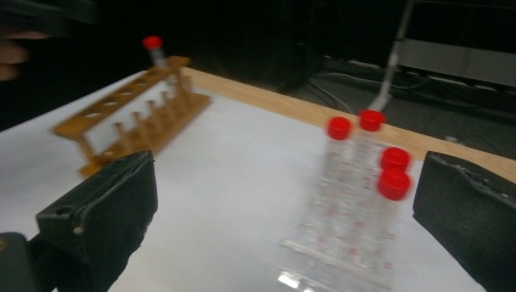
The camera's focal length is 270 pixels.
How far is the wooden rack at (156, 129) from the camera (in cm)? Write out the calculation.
Actual span ≈ 19.2 cm
Opposite edges: (83, 153), (192, 87)
Apparent span = sqrt((192 - 83)^2 + (153 - 87)^2) = 127 px
Depth = focal length * actual span / apparent span = 270 * 19.2 / 127 = 40.8 cm
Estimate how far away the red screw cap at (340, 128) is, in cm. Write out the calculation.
Actual span ≈ 1.7 cm
Opposite edges: (327, 128), (349, 128)
Apparent span = 349 - 327 = 22 px
Depth = focal length * actual span / apparent span = 270 * 1.7 / 22 = 20.9 cm
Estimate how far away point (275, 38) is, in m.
1.514
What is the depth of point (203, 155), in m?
0.390
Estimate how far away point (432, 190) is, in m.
0.079
